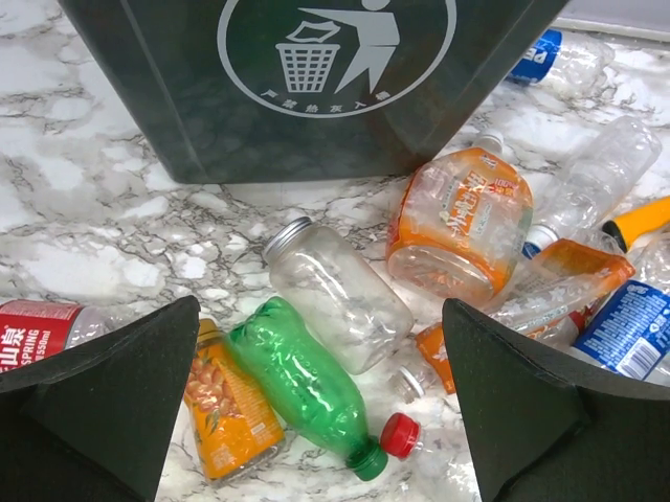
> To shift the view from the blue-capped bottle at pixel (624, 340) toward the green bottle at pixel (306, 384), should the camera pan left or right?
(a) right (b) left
b
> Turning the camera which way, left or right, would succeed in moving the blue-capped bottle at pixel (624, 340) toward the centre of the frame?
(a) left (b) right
b
